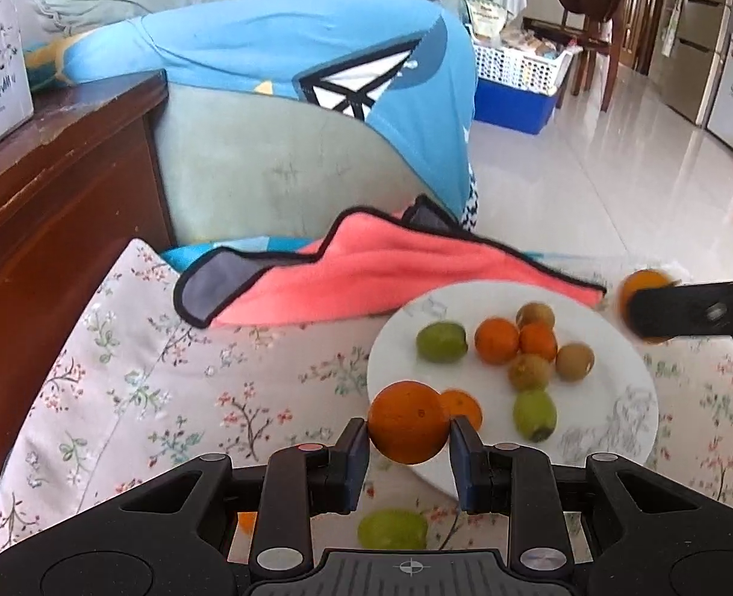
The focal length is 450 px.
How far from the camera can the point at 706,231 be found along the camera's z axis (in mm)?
1170

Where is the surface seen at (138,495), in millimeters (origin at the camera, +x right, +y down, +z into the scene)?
(-48, 39, 77)

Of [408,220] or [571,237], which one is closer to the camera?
[408,220]

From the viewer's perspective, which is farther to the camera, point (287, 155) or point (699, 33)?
point (699, 33)

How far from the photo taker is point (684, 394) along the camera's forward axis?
0.932ft

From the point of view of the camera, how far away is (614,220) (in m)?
1.153

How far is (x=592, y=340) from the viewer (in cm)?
31.6

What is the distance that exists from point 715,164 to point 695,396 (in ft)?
7.320

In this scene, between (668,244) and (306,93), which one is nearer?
(306,93)

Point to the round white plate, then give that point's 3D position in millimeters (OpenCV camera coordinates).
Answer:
(610, 415), at (164, 79, 265)

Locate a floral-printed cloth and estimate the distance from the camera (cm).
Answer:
(129, 385), 29.8 cm

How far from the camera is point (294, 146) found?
0.402 metres

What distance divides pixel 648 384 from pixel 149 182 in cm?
47.3

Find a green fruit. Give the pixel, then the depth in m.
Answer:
(393, 529), 0.201 m

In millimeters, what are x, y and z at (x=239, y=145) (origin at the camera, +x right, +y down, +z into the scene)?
(-125, -147, 408)

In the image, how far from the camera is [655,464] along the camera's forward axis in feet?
0.791

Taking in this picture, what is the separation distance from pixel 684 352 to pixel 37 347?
0.516 metres

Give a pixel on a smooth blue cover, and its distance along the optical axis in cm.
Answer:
(292,47), 34.2 cm

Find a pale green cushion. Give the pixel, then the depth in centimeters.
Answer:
[266,167], 42.1 centimeters

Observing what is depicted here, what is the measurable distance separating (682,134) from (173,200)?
8.949ft

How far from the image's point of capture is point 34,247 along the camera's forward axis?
250 mm

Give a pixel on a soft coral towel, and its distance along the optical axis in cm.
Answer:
(375,276), 35.8 cm

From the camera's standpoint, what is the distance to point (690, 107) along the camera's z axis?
2274mm
